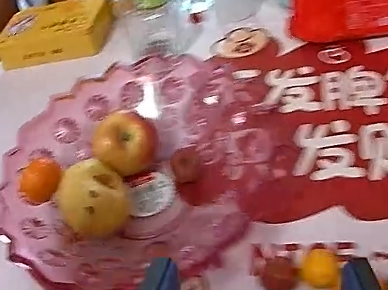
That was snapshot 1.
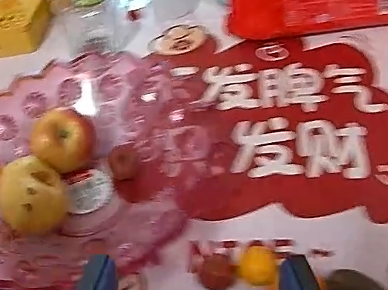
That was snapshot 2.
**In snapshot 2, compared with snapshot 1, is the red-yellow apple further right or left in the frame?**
left

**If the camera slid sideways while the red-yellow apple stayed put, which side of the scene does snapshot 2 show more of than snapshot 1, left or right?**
right

